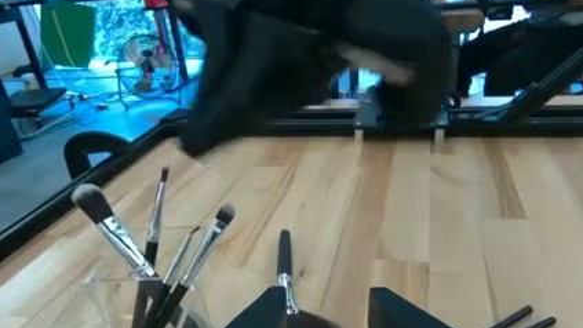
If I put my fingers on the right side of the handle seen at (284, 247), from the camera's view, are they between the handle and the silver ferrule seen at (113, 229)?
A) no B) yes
A
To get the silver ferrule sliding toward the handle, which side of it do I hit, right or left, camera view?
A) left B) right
A
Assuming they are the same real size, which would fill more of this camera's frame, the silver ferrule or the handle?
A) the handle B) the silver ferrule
B
